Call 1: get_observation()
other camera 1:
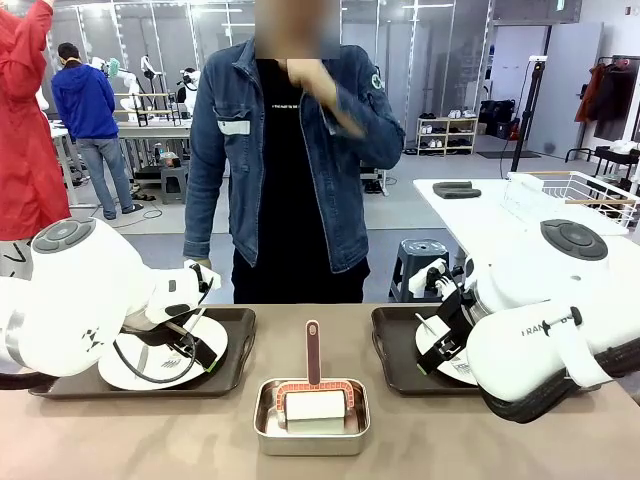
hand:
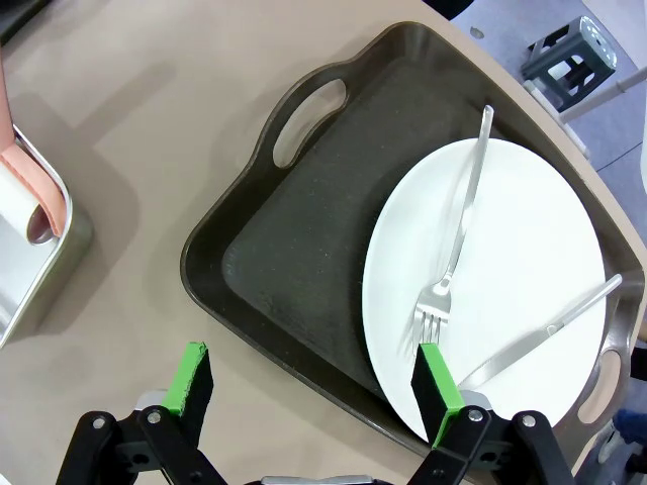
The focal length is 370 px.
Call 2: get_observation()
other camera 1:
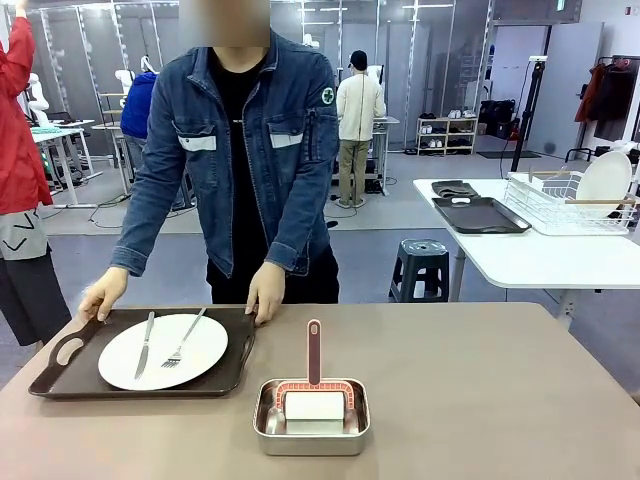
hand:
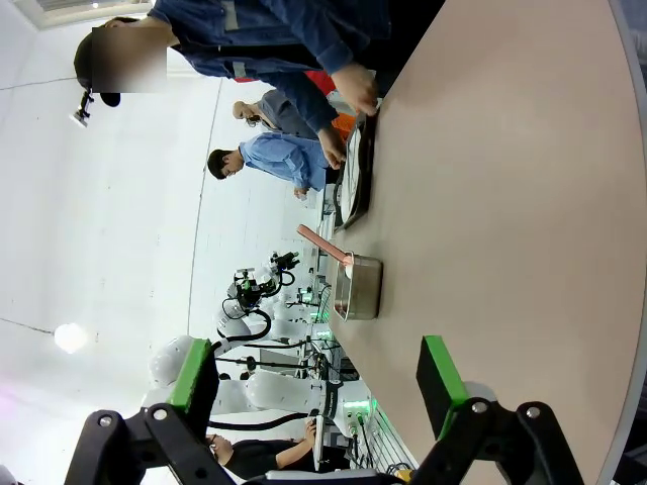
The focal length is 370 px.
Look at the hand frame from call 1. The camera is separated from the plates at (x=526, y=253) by 0.276 m.
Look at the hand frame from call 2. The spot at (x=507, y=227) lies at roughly 0.271 m from the camera.
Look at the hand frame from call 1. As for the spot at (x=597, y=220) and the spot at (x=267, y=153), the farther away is the spot at (x=597, y=220).
